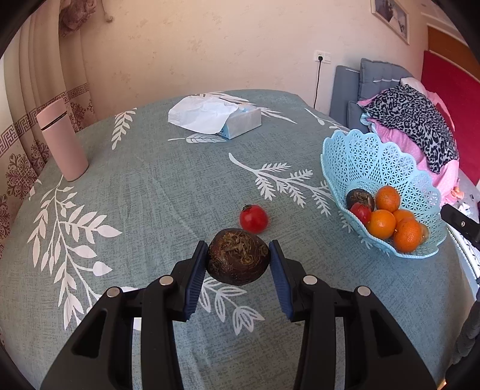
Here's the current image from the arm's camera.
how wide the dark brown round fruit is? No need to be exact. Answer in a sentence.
The physical width of the dark brown round fruit comes out to 4 centimeters.
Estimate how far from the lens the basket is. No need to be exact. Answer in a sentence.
Relative to the camera, the basket sits at a depth of 24 centimeters.
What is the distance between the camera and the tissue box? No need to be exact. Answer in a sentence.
The camera sees the tissue box at a depth of 29 centimeters.
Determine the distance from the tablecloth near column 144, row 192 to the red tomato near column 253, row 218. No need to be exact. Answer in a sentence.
The distance of the tablecloth from the red tomato is about 16 centimeters.
